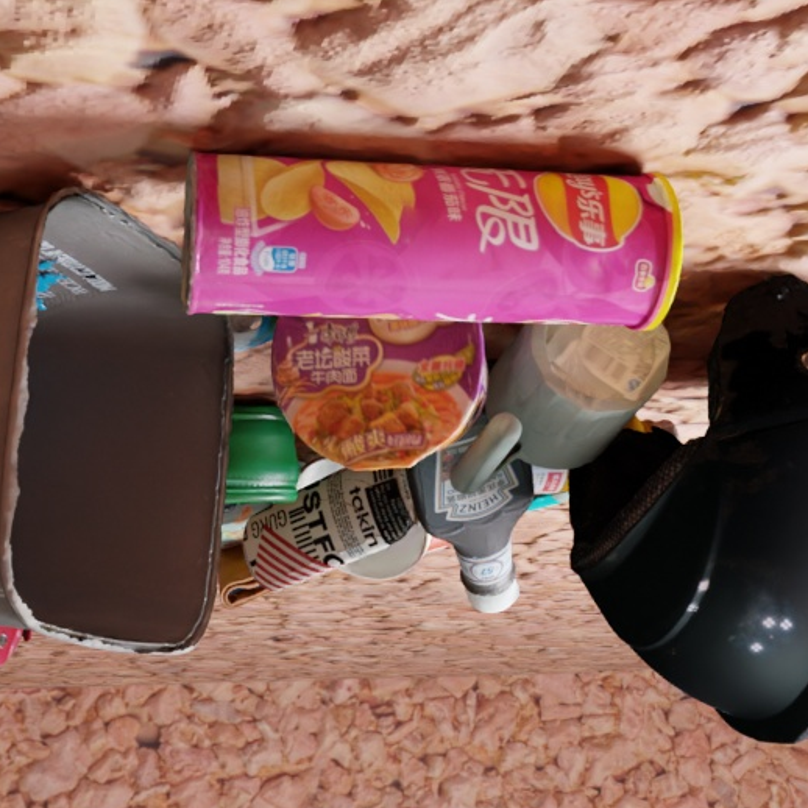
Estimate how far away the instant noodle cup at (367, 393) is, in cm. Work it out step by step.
Edges: (273, 385), (486, 385)
True size ≈ 11.3 cm
Size in pixels = 486 − 273 = 213 px
Focal length ≈ 1430 px
Depth = focal length × true size / size in pixels = 1430 × 11.3 / 213 = 75.9 cm
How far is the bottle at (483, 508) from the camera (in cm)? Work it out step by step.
Edges: (424, 458), (514, 603)
True size ≈ 11.1 cm
Size in pixels = √((514 − 424)² + (603 − 458)²) = 171 px
Depth = focal length × true size / size in pixels = 1430 × 11.1 / 171 = 92.8 cm
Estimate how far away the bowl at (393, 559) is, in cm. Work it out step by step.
Edges: (405, 472), (353, 577)
True size ≈ 8.9 cm
Size in pixels = √((405 − 353)² + (577 − 472)²) = 117 px
Depth = focal length × true size / size in pixels = 1430 × 8.9 / 117 = 108.8 cm
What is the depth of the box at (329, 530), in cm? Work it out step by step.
Edges: (243, 555), (410, 493)
True size ≈ 13.0 cm
Size in pixels = √((410 − 243)² + (555 − 493)²) = 178 px
Depth = focal length × true size / size in pixels = 1430 × 13.0 / 178 = 104.4 cm
